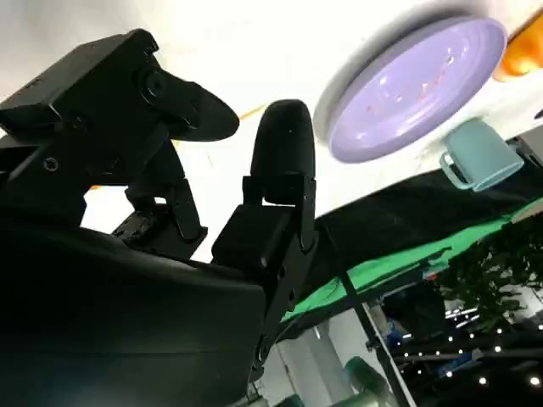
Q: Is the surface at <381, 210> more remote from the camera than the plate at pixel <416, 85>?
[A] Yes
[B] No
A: [A]
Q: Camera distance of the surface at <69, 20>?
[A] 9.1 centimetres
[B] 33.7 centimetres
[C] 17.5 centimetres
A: [C]
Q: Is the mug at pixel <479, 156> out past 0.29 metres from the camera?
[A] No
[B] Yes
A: [B]
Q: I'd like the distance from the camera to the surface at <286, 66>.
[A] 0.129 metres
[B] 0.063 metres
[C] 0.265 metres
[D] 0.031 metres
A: [C]
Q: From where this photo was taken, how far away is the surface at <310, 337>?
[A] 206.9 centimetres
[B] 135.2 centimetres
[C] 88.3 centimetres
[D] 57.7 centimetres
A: [A]
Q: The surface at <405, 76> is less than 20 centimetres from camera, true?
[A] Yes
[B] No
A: [B]
